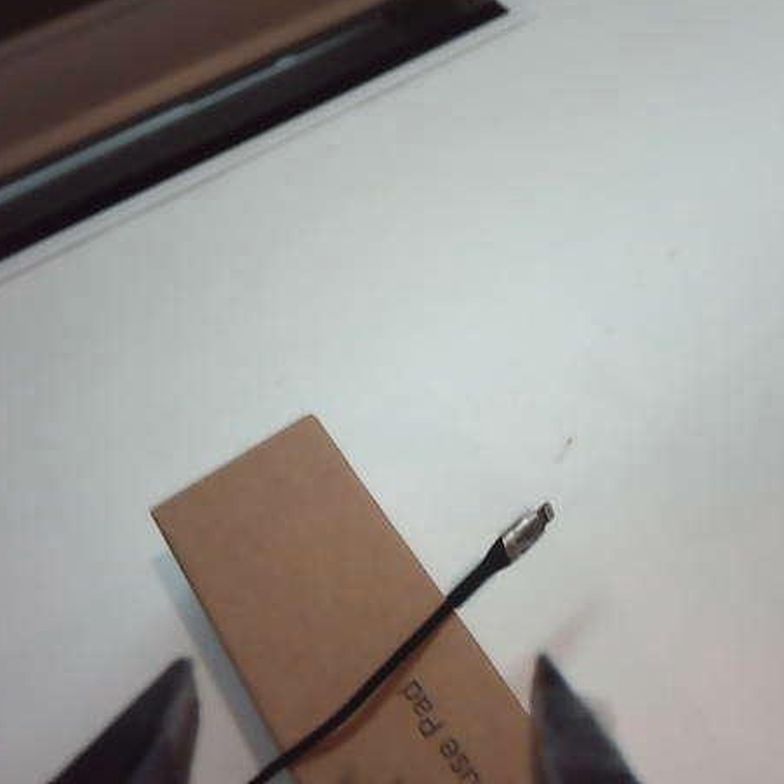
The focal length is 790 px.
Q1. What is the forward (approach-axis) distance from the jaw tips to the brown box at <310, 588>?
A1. 0.126 metres

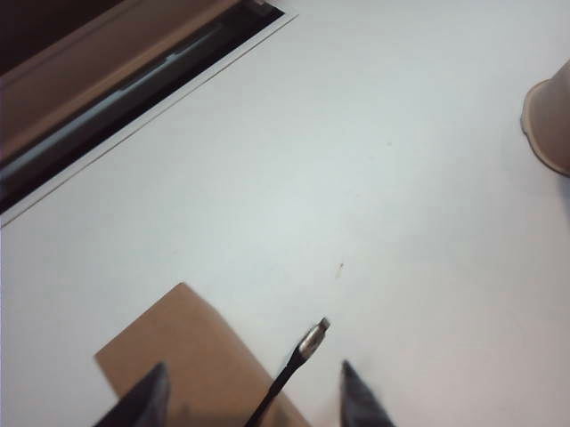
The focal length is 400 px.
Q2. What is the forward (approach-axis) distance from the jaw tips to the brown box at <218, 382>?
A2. 0.087 metres

